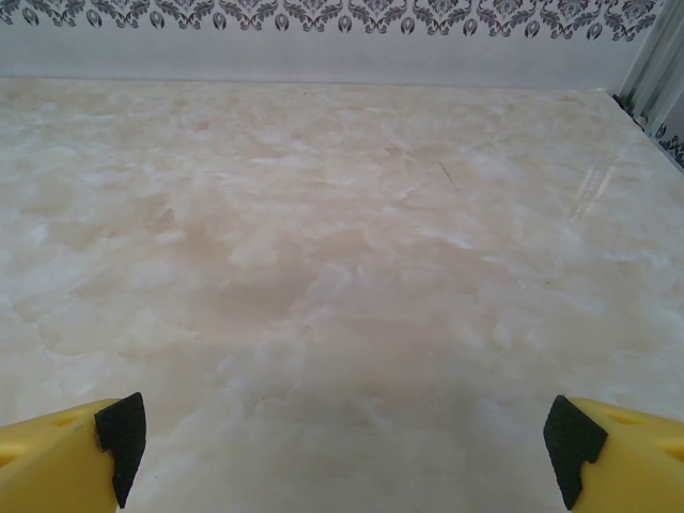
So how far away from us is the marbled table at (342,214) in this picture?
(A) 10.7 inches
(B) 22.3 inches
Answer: A
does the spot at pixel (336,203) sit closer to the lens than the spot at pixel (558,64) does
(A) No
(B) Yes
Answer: B
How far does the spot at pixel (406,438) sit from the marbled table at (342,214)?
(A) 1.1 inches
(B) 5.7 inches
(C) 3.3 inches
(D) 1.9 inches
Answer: B
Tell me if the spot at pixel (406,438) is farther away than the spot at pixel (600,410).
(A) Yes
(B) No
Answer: A
